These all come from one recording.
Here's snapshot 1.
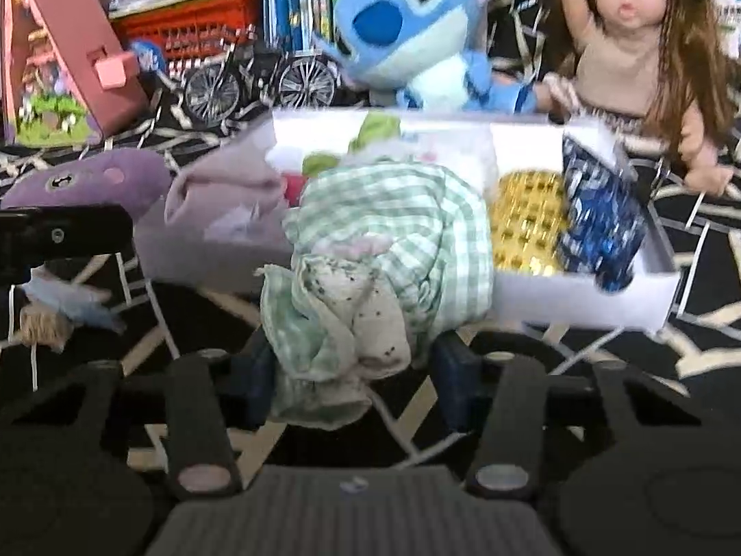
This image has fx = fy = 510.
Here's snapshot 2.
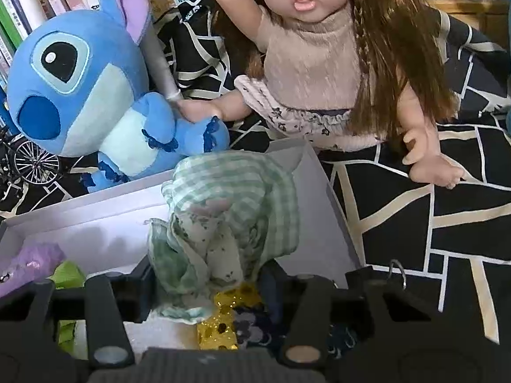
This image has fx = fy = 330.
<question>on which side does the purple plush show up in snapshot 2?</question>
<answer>left</answer>
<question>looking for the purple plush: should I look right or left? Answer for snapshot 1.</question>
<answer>left</answer>
